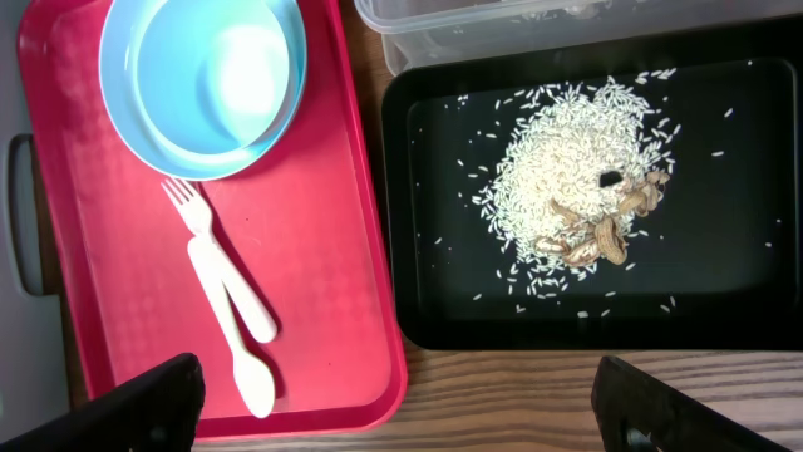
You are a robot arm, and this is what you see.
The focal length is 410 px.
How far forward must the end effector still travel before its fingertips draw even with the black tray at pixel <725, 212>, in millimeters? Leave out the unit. 171
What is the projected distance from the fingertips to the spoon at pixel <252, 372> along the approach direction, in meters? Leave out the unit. 0.180
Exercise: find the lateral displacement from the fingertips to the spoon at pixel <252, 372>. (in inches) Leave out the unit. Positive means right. -4.7
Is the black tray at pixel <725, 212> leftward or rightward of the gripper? right
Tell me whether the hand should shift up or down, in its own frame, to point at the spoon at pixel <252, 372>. down
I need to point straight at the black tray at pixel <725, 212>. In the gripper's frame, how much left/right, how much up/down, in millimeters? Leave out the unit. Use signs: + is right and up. 212, -30
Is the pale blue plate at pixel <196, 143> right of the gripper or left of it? left
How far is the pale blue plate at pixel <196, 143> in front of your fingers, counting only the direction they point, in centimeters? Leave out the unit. 24.9
